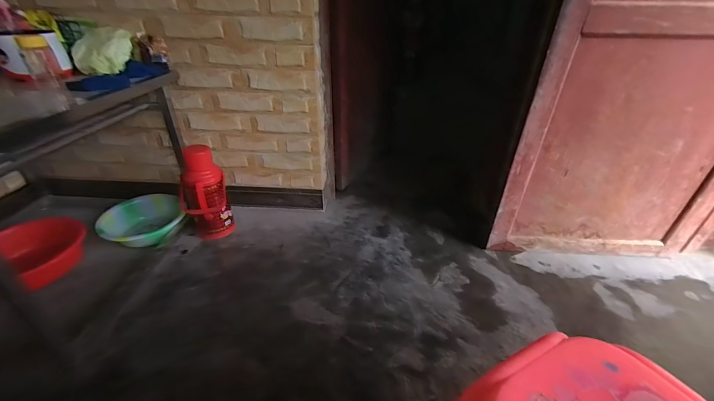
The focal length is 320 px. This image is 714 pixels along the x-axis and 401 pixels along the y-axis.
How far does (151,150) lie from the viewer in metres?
1.443

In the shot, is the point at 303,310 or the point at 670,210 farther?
the point at 670,210

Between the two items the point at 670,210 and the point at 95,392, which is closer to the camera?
the point at 95,392

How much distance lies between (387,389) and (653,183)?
53.93 inches

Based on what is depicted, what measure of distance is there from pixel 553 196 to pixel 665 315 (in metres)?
0.604

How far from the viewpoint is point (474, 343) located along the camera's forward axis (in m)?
1.085

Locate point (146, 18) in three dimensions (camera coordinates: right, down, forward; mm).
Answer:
(-732, -634, 1102)

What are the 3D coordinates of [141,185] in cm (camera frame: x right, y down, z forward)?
(-103.8, -7.0, 152.0)

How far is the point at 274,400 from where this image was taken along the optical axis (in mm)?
868

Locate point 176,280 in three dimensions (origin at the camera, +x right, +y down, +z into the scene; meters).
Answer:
(-0.702, 0.313, 1.228)

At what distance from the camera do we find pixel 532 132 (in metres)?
1.170

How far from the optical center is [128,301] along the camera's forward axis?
42.66 inches

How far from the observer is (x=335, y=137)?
5.310 feet

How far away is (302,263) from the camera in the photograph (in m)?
1.411

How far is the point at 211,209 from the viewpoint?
1.357 m

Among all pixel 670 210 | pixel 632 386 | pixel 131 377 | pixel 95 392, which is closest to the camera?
pixel 632 386

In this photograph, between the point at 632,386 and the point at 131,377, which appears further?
the point at 131,377

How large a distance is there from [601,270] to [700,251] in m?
0.610

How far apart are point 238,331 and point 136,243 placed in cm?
61.4

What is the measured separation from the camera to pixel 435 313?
3.912ft

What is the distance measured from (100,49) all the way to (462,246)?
157.0cm

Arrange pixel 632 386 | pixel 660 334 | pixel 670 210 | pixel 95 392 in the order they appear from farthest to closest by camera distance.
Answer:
pixel 670 210, pixel 660 334, pixel 95 392, pixel 632 386

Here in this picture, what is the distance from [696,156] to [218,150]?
1991 millimetres
